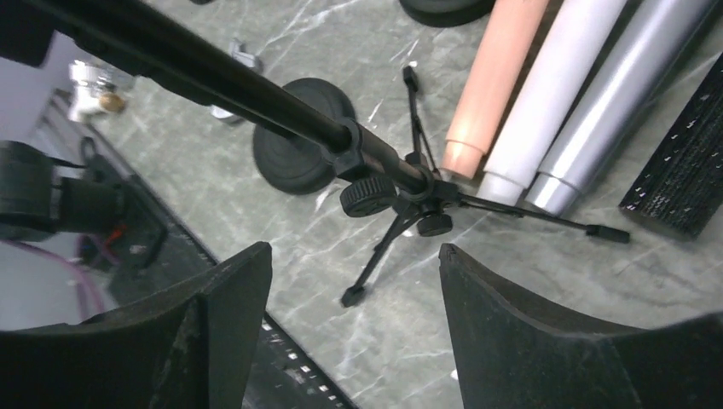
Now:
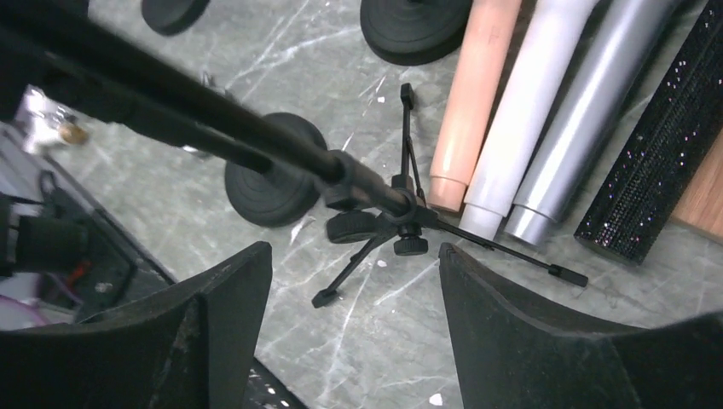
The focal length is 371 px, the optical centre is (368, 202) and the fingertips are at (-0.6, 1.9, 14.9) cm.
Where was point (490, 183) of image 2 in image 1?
[512, 152]
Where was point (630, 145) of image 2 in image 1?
[690, 108]
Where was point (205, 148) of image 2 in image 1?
[231, 109]
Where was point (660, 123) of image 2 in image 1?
out of view
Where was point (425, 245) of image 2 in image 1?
[448, 221]
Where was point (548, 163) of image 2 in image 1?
[579, 131]
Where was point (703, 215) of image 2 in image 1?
out of view
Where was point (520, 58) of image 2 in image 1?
[560, 17]
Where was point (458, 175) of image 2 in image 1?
[475, 140]
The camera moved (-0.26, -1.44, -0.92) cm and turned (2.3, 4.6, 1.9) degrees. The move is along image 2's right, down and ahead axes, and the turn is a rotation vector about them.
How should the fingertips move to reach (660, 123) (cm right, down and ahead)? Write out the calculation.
Same point in image 1: out of view, so can't triangulate
Estimated depth: about 21.5 cm
Right of the camera: about 17.2 cm
Down from the camera: about -4.6 cm
From the fingertips = (right, down, depth) - fingertips = (17.2, -4.6, 21.5) - (-0.6, 1.9, 14.9) = (17.8, -6.5, 6.6) cm
Between the fingers? no
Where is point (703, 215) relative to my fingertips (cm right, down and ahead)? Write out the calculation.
Same point in image 1: out of view, so can't triangulate
Estimated depth: about 21.6 cm
Right of the camera: about 19.8 cm
Down from the camera: about 0.7 cm
From the fingertips = (right, down, depth) - fingertips = (19.8, 0.7, 21.6) - (-0.6, 1.9, 14.9) = (20.4, -1.2, 6.7) cm
Between the fingers? no
